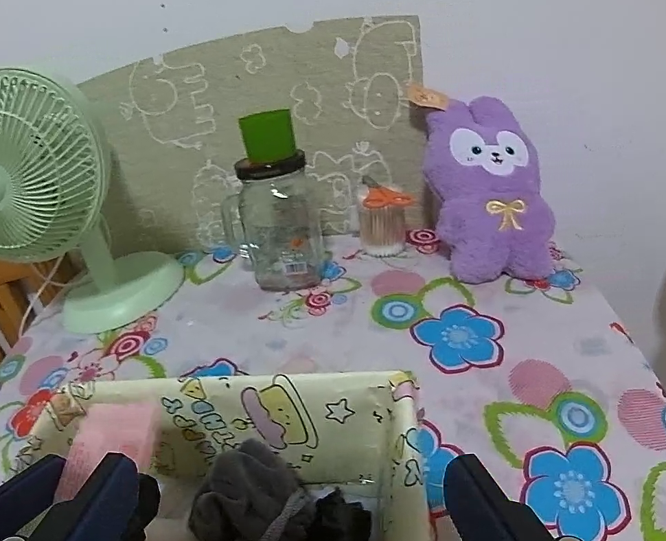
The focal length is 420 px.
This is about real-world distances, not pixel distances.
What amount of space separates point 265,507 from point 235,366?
19.8cm

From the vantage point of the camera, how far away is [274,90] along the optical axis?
0.495 meters

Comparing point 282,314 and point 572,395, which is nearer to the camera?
point 572,395

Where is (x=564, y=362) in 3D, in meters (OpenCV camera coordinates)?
(0.199, 0.069, 0.317)

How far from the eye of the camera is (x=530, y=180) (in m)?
0.425

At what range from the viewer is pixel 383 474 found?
196mm

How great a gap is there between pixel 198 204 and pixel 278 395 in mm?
435

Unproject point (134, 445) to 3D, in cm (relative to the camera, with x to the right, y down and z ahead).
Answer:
(-8.0, 6.9, 14.6)

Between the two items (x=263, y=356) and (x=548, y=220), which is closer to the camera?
(x=263, y=356)

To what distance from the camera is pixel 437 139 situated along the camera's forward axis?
0.459m

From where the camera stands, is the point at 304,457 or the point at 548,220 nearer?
the point at 304,457

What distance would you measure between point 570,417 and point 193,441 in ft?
0.863

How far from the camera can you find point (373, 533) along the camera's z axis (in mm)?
191

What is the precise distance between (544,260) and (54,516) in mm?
465

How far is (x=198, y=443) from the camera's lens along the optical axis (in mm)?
209

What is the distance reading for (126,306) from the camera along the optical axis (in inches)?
17.77

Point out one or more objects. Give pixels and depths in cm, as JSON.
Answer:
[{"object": "patterned fabric box", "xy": [404, 451], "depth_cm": 15.2}]

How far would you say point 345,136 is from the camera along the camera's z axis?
1.716 ft
